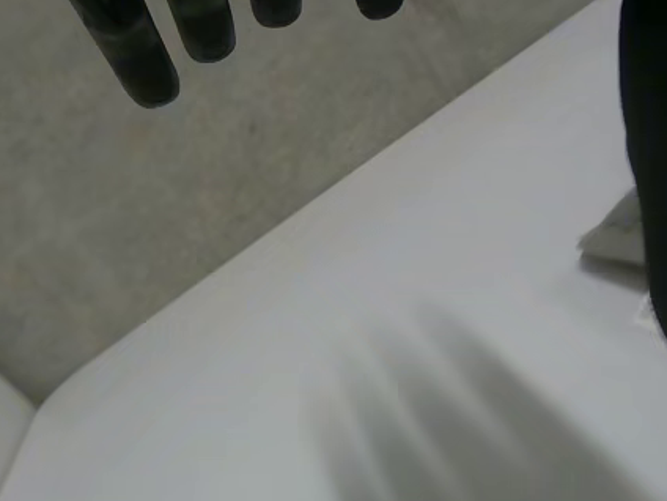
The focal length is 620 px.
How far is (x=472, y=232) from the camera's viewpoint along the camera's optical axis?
1.386 ft

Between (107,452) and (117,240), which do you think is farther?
(117,240)

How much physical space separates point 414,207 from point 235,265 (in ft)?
0.760

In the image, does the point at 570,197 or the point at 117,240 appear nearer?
the point at 570,197

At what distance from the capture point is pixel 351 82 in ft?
2.204

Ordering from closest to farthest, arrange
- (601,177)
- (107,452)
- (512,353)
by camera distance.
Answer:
(512,353) < (601,177) < (107,452)

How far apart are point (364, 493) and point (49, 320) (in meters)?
0.504

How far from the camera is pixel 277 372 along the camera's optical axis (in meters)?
0.429

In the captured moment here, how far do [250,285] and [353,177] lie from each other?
0.173 meters

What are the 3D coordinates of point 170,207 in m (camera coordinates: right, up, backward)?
(-0.169, 0.045, -0.668)

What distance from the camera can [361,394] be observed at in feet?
1.129

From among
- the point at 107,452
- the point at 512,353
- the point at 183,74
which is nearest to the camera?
the point at 512,353

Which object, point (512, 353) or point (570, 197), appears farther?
point (570, 197)

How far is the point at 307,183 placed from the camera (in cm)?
69.0

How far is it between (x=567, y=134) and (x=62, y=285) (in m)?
0.518

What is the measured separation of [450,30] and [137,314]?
0.463 m

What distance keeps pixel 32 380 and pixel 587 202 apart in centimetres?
59.6

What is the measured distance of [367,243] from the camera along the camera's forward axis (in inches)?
20.45

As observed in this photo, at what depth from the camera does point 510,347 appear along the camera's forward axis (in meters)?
0.296

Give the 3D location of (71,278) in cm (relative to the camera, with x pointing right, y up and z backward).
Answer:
(-26.8, -2.9, -66.7)

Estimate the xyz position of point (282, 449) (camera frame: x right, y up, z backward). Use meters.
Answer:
(-0.028, -0.111, -0.349)

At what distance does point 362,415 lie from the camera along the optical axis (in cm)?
32.7

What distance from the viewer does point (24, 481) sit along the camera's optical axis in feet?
1.727
